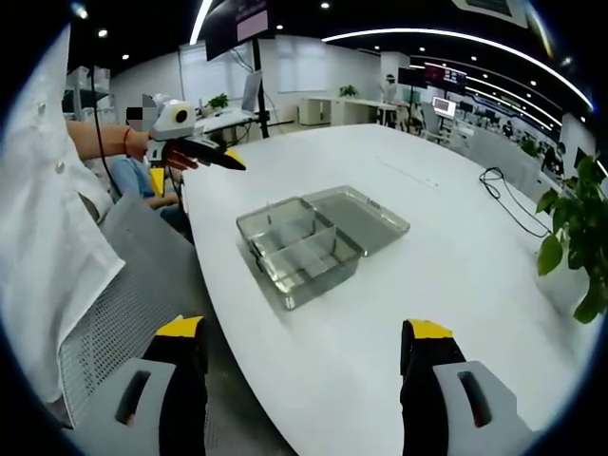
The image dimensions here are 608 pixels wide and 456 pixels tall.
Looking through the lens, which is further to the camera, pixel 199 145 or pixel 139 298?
pixel 199 145

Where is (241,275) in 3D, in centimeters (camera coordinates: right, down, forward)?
(-9.0, 6.1, 27.5)

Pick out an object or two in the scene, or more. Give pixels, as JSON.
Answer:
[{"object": "box", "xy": [304, 242]}]

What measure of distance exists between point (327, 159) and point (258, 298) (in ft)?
1.641

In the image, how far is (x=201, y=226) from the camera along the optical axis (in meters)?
0.367

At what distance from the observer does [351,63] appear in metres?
4.200

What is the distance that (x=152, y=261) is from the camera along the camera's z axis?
0.658 ft

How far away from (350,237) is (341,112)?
3964 millimetres

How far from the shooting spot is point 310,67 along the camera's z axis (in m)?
3.969

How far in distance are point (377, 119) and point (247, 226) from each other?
4.468m

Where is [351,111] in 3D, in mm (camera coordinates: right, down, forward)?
(941, -2404, 3401)

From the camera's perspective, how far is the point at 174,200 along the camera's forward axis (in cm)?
86.5

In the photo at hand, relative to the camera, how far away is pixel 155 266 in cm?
20.1

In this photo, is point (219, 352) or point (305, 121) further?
point (305, 121)

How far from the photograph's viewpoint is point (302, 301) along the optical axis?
232mm

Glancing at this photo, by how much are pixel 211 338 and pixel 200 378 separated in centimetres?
12.5

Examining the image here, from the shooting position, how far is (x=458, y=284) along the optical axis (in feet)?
0.771

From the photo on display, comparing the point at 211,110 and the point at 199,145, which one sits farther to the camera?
the point at 211,110
